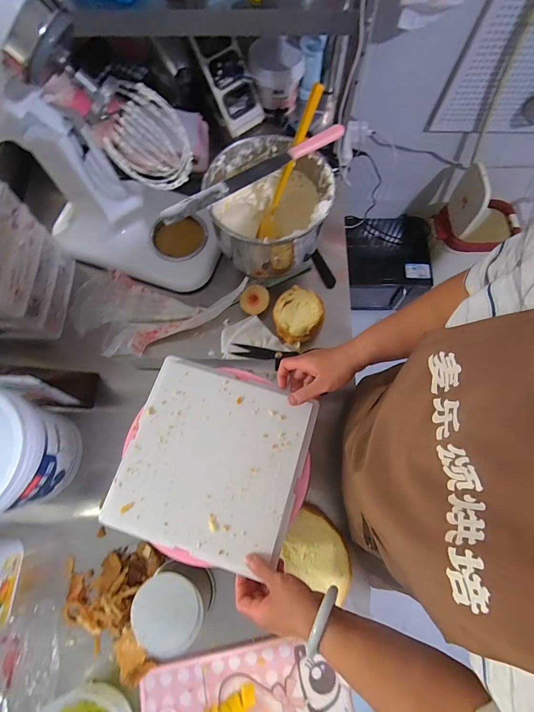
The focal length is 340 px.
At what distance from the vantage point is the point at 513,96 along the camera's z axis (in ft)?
3.04

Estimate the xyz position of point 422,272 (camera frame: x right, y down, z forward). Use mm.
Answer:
(582, -312, 1275)

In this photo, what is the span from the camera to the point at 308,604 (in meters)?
0.41

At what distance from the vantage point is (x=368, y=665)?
37.3 centimetres

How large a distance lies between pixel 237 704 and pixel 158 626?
188 mm

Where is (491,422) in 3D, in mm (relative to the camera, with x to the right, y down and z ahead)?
(174, 51, 264)

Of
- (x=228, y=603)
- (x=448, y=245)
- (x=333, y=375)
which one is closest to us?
(x=333, y=375)

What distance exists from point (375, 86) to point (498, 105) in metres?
0.36

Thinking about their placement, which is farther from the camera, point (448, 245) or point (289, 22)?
point (448, 245)

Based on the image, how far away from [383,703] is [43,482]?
0.54 m

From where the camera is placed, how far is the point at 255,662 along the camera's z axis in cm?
54.2

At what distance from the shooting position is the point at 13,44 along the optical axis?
411 mm

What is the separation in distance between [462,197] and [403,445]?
3.719 ft

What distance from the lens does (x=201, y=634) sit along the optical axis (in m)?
0.56

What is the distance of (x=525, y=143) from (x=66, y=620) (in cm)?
166.8

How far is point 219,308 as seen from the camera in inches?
28.86

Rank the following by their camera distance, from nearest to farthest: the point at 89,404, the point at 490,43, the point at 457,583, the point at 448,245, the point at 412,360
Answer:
1. the point at 457,583
2. the point at 412,360
3. the point at 89,404
4. the point at 490,43
5. the point at 448,245

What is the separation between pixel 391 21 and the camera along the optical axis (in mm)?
737

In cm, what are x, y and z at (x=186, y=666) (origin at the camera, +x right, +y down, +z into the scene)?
(-12.9, 49.4, 54.2)

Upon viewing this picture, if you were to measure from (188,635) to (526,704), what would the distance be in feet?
1.40

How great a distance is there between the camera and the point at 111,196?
2.281ft

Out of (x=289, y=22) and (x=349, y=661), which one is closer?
(x=349, y=661)

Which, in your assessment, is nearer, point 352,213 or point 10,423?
point 10,423
